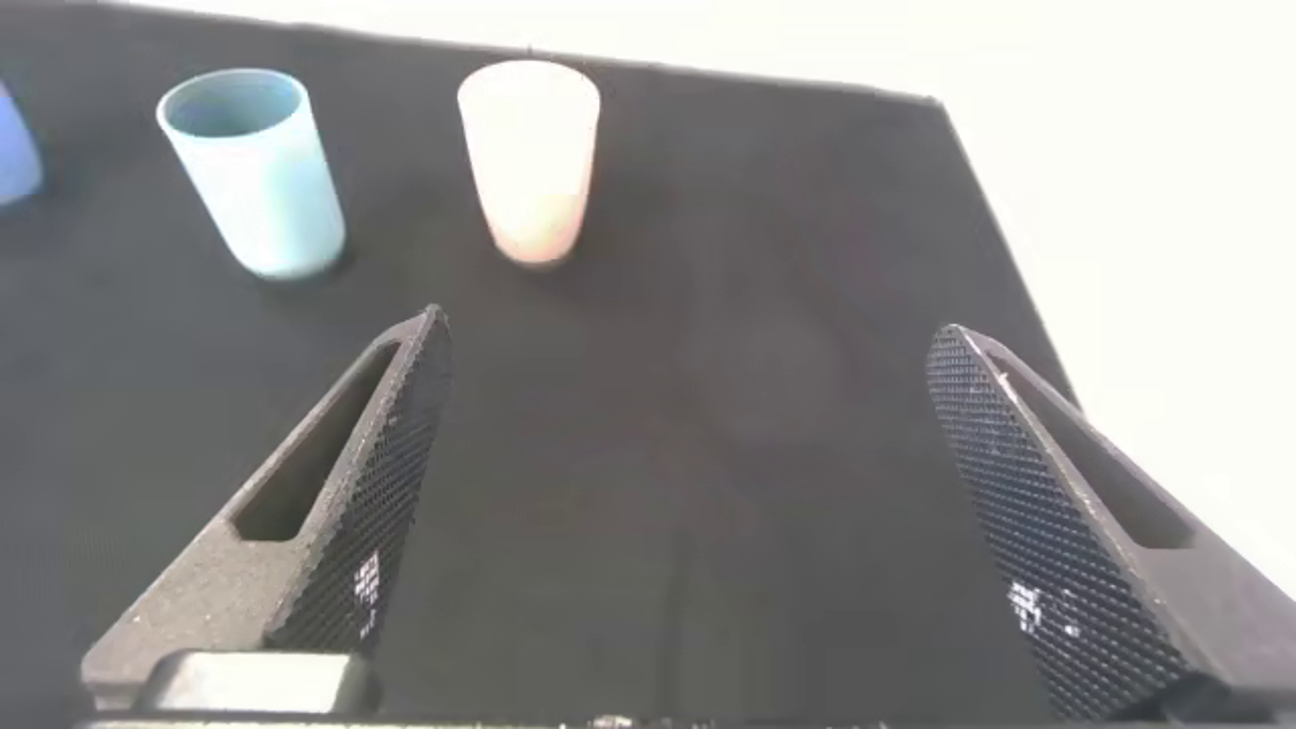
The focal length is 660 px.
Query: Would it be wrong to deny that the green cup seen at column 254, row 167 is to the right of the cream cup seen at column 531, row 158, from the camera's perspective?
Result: no
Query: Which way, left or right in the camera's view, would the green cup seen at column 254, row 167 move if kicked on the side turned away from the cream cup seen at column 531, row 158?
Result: right
